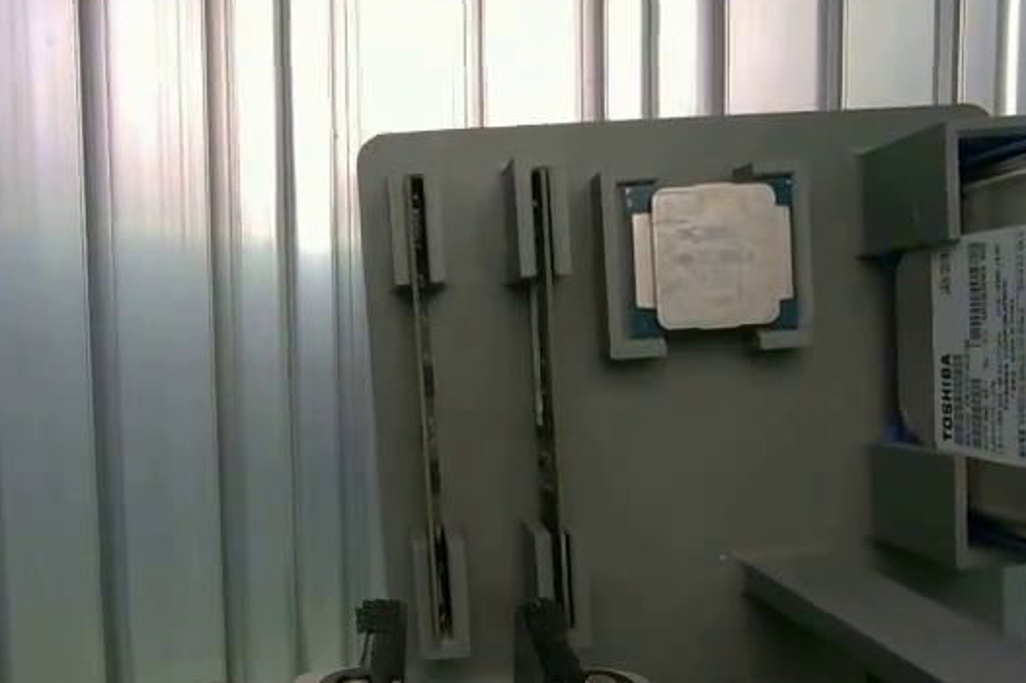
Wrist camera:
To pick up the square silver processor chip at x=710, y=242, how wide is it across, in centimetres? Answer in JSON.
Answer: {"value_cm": 4.8}
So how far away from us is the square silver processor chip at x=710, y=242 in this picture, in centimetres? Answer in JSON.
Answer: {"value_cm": 23.0}
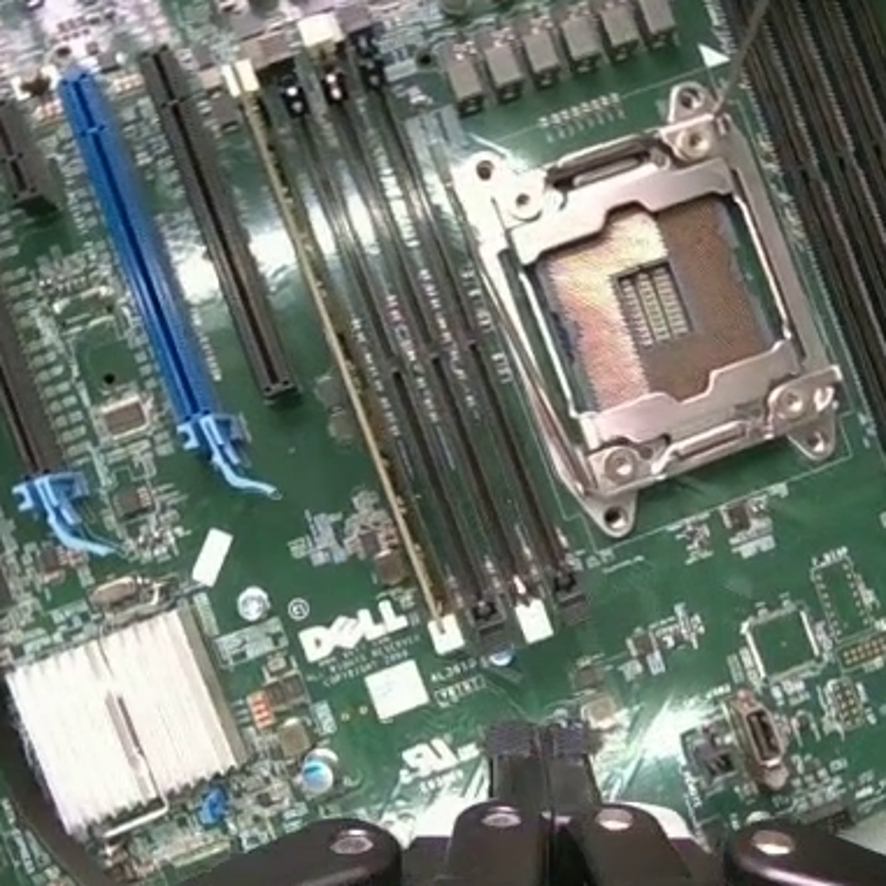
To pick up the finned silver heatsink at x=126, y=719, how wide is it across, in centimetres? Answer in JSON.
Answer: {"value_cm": 4.6}
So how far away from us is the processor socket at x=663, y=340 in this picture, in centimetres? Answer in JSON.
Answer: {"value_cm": 23.4}
